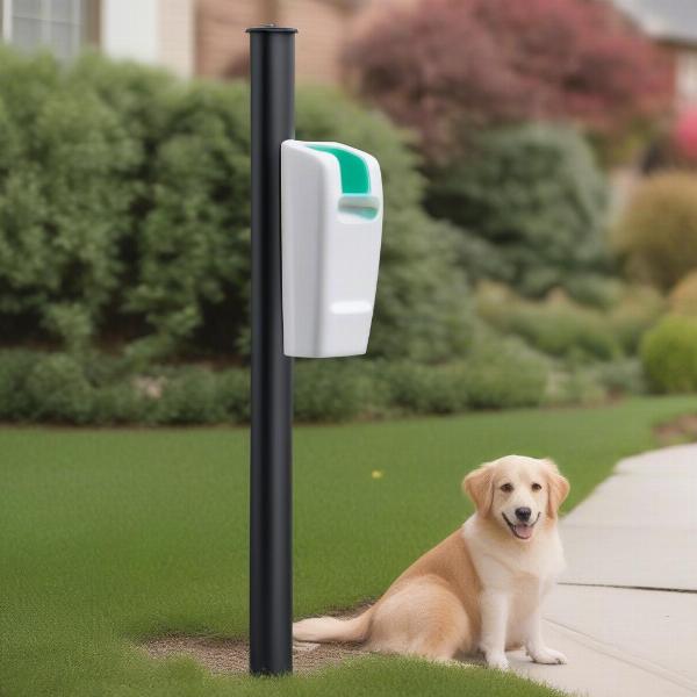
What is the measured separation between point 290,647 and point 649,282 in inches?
579

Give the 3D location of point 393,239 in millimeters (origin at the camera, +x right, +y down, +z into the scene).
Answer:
(362, -879, 11406)

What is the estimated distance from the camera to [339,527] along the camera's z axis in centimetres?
680

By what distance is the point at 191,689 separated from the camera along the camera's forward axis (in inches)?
159

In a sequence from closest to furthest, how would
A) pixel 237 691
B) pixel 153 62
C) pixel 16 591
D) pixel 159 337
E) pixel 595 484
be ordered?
1. pixel 237 691
2. pixel 16 591
3. pixel 595 484
4. pixel 159 337
5. pixel 153 62

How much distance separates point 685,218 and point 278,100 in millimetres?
14778

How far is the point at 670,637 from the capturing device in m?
4.87

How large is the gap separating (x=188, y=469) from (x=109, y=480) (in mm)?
558

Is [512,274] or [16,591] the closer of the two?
[16,591]

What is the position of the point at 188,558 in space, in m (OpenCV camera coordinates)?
(-0.70, 0.92, 6.16)

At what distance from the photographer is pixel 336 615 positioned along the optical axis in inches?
208

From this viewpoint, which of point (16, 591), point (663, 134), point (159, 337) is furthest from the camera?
point (663, 134)

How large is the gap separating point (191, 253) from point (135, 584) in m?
5.69

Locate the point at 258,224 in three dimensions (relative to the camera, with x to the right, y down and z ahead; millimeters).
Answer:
(-257, -353, 4023)

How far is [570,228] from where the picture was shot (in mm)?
18641

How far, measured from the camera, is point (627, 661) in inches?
181

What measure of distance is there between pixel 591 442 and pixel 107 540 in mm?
4277

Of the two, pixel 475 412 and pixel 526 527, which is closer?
pixel 526 527

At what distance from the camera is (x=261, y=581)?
412 cm

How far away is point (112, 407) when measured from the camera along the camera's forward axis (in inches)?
404

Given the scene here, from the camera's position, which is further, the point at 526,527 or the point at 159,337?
the point at 159,337

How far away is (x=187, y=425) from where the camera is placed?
10.4 meters

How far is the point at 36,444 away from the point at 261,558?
5.56m
